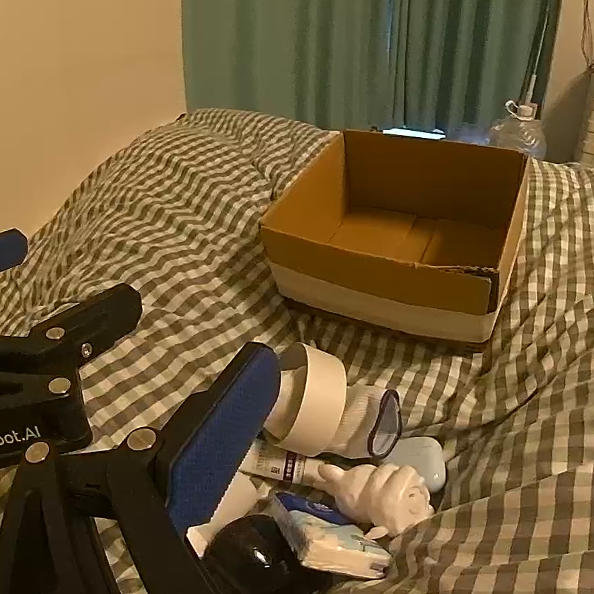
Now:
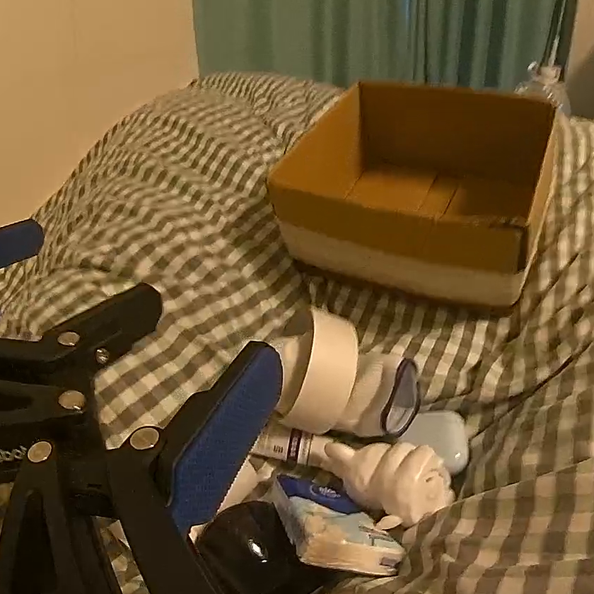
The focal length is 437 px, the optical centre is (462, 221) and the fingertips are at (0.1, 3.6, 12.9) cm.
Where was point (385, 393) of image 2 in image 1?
[370, 420]
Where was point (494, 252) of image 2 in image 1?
[467, 295]
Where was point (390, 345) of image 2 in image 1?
[374, 378]
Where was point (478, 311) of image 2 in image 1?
[453, 347]
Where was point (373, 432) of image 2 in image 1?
[361, 455]
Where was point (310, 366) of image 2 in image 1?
[304, 398]
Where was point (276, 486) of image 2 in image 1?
[276, 502]
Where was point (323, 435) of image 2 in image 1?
[315, 457]
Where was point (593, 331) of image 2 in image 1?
[557, 366]
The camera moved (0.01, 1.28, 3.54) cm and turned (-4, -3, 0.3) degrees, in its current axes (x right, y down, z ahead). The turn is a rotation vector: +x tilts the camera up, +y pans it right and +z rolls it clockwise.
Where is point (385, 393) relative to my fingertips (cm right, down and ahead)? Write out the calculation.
In image 1: (370, 420)
Lens distortion: too large to triangulate
Estimated depth ≈ 23.8 cm
Right of the camera ≈ -4.5 cm
Down from the camera ≈ 10.0 cm
Offset = (right, down, depth) − fingertips = (-4.5, 10.0, 23.8) − (0.1, 3.6, 12.9) = (-4.6, 6.4, 10.9) cm
Would the fingertips close on that exact spot? no
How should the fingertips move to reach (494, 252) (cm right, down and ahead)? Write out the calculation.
In image 1: (467, 295)
Lens distortion: too large to triangulate
Estimated depth ≈ 31.0 cm
Right of the camera = (x − centre x) × depth / focal length = (494 − 462) × 31.0 / 437 = 2.3 cm
Down from the camera = (y − centre y) × depth / focal length = (252 − 221) × 31.0 / 437 = 2.2 cm
Offset = (right, down, depth) − fingertips = (2.3, 2.2, 31.0) − (0.1, 3.6, 12.9) = (2.2, -1.4, 18.1) cm
Would the fingertips close on that exact spot? no
